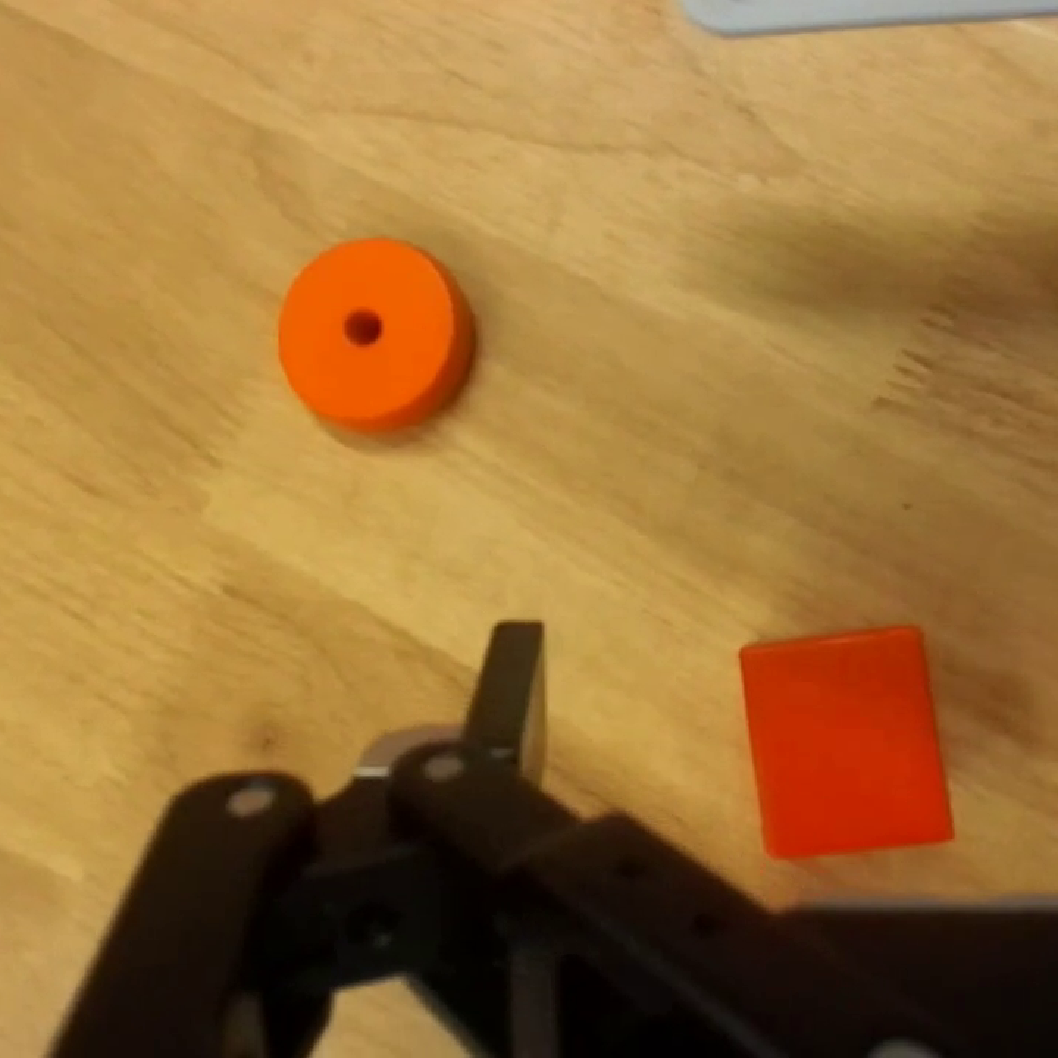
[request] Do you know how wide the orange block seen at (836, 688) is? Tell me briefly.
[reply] To fit around the orange block seen at (836, 688), the fingers should spread 2.7 cm.
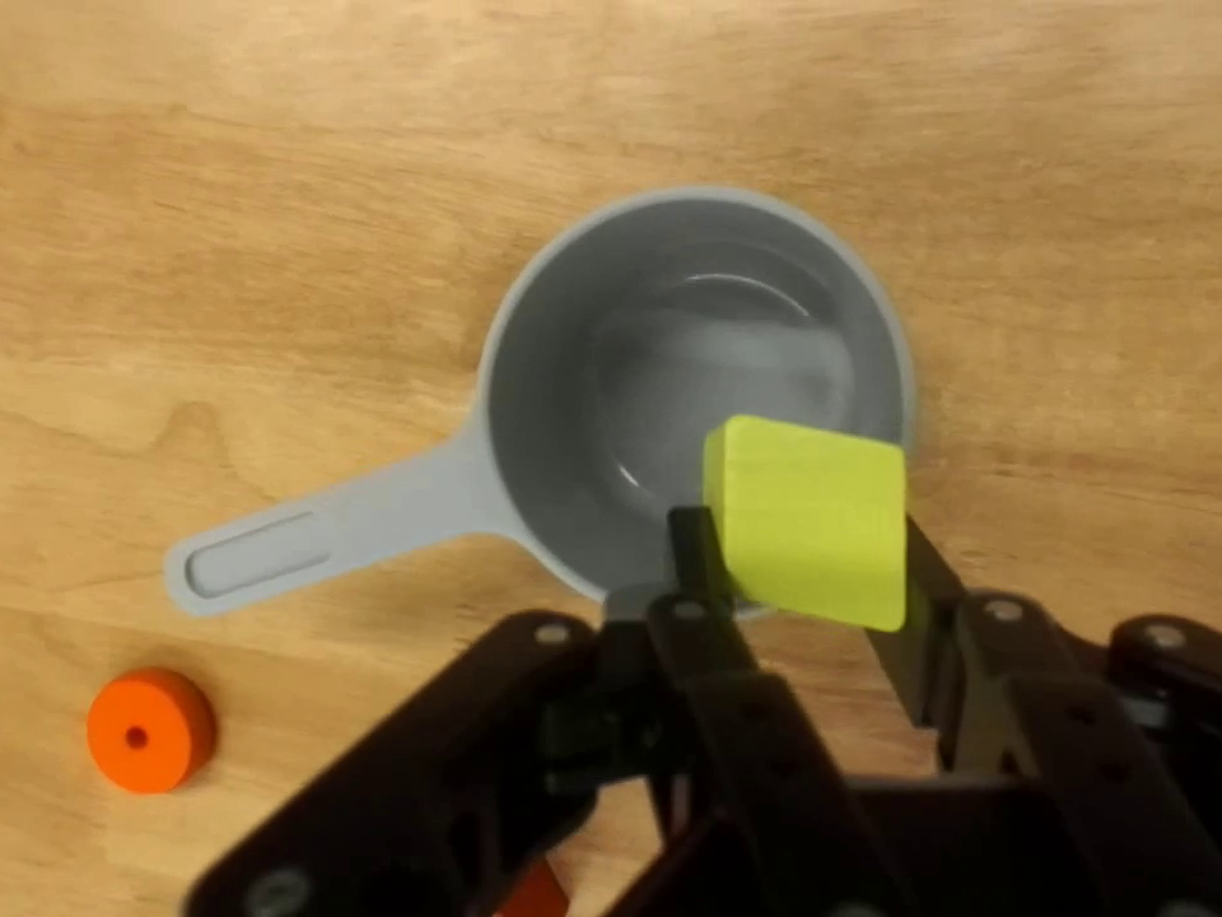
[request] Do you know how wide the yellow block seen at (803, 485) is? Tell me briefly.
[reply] To fit around the yellow block seen at (803, 485), the fingers should spread 3.3 cm.
